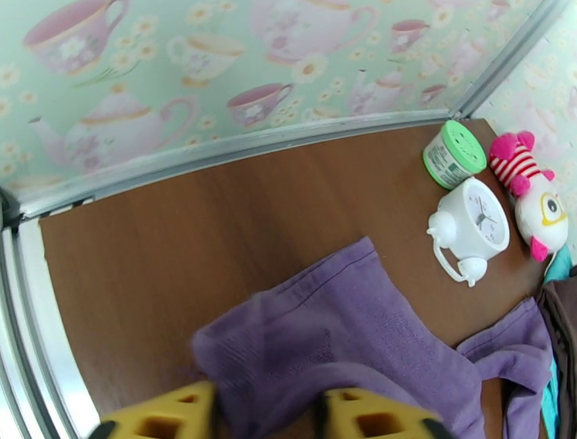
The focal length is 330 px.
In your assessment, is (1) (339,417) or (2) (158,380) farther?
(2) (158,380)

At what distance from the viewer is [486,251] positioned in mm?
275

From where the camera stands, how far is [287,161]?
0.27 metres

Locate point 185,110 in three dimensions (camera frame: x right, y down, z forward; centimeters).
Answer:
(-8.5, -9.2, 25.1)

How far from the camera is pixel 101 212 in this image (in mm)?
192

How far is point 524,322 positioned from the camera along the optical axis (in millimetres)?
287

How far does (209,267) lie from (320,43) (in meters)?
0.21

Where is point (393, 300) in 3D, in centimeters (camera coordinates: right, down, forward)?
(8.2, 6.2, 23.7)

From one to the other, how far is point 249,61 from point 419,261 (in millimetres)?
225

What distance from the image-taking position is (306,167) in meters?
0.27

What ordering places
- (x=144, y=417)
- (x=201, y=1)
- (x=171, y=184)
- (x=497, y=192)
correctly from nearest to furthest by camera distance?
(x=144, y=417) → (x=201, y=1) → (x=171, y=184) → (x=497, y=192)

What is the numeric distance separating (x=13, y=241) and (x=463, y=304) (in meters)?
0.39

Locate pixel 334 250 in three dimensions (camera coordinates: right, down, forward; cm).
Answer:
(3.5, 2.3, 24.6)

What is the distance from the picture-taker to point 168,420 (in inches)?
2.52

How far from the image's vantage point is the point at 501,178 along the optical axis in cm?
40.6

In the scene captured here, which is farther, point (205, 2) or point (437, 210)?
point (437, 210)

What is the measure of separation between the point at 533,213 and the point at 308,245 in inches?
13.08

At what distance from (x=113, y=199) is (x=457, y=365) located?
29.0cm

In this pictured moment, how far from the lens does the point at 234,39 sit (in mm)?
212

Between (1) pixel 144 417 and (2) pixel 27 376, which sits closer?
(1) pixel 144 417

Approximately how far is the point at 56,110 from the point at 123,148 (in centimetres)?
7.9

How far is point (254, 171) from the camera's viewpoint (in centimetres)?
25.2

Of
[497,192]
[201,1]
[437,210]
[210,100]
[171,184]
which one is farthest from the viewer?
[497,192]
